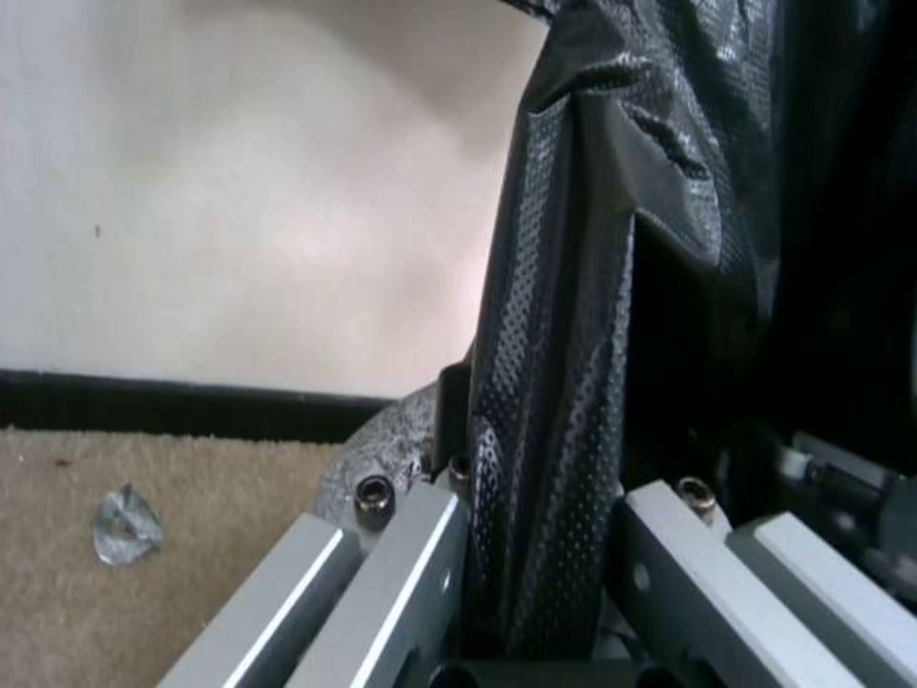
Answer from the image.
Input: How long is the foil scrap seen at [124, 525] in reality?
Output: 6.1 cm
